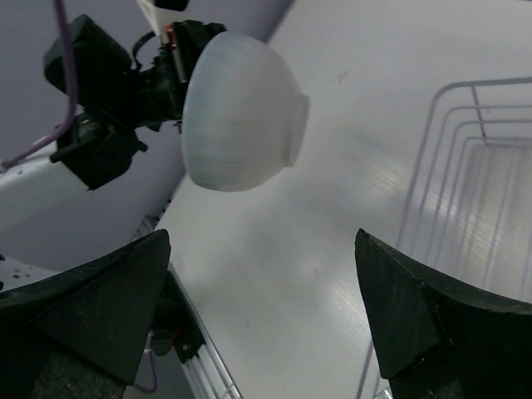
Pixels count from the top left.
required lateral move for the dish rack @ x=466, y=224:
Right.
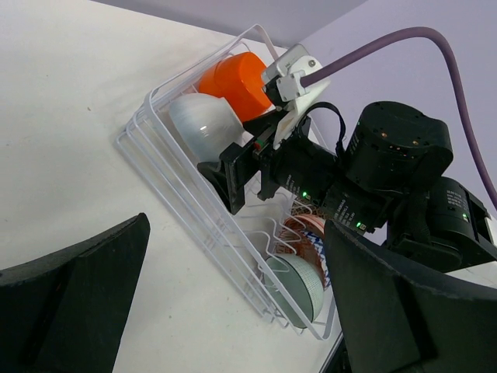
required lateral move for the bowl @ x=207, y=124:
Left.
